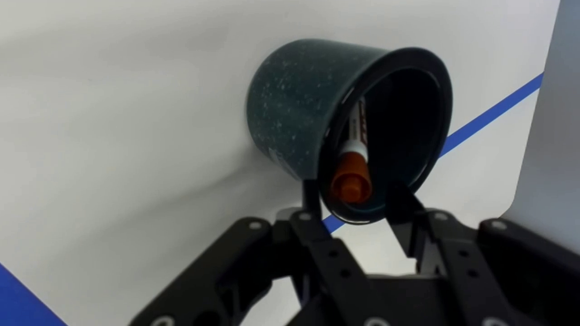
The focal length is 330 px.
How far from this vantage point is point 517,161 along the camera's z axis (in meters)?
0.517

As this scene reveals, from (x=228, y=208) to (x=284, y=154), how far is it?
3.24 inches

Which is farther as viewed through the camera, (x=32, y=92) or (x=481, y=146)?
(x=481, y=146)

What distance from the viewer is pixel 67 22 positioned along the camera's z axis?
15.5cm

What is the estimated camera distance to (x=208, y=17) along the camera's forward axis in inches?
7.44

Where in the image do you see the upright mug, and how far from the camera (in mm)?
(290, 100), 183 mm

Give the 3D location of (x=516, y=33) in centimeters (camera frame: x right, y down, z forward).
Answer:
(25.5, -14.8, 37.6)

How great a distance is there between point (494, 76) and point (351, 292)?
15.69 inches

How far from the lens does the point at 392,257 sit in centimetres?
41.0

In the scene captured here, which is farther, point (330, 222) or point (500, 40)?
point (500, 40)

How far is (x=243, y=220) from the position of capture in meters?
0.121

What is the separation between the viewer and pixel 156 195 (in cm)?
21.3

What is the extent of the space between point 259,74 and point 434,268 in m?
0.157

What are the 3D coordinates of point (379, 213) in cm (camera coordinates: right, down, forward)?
(5.3, 2.9, 19.7)

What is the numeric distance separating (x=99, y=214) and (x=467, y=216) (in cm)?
47.7

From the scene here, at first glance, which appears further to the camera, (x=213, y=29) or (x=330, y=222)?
(x=330, y=222)

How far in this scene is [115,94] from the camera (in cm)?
17.8

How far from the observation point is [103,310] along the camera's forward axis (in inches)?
8.84
